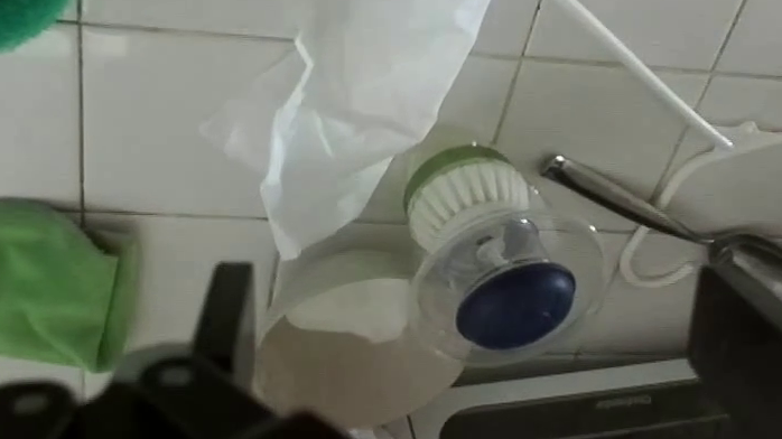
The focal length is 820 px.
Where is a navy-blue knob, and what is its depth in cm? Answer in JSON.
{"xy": [515, 306], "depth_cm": 37.3}
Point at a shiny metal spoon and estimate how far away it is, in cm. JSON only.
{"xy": [627, 203], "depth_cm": 49.0}
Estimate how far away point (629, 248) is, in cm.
51.7
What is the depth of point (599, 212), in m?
0.499
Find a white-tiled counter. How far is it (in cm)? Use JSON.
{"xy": [174, 121], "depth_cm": 42.5}
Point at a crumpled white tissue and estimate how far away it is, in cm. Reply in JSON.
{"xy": [375, 43], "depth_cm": 39.1}
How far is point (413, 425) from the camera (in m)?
0.524
